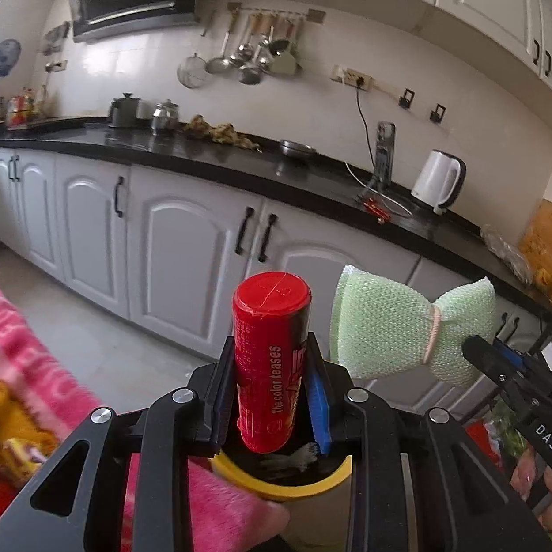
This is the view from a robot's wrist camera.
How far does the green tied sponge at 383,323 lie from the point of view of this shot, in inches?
6.7 in.
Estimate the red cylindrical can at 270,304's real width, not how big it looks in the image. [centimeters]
2.6 cm.
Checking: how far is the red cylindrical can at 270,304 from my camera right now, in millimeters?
89 mm.
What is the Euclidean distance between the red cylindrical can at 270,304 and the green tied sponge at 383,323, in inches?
4.5 in.
